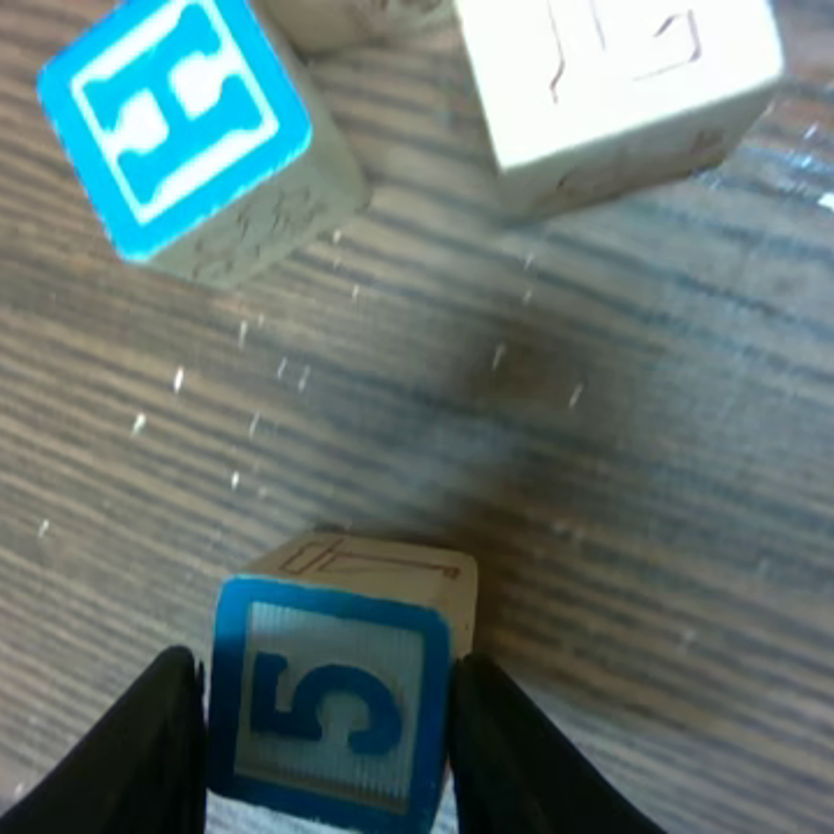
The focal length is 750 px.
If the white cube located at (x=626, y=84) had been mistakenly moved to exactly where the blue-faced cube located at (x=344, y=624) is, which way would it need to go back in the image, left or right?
right

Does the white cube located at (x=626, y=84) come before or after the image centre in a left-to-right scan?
after

